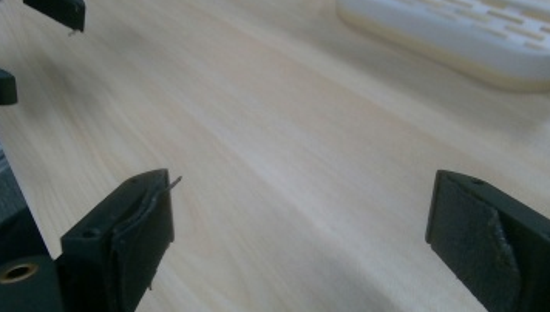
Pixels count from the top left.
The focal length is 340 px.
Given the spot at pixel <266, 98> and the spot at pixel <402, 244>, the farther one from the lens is the spot at pixel <266, 98>.
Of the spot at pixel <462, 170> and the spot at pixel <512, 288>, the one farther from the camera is the spot at pixel <462, 170>.
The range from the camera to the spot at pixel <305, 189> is 6.9 inches.
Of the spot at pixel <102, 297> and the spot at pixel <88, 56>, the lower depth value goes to the spot at pixel <102, 297>.
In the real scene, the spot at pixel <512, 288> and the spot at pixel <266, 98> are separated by 6.7 inches, point to point.
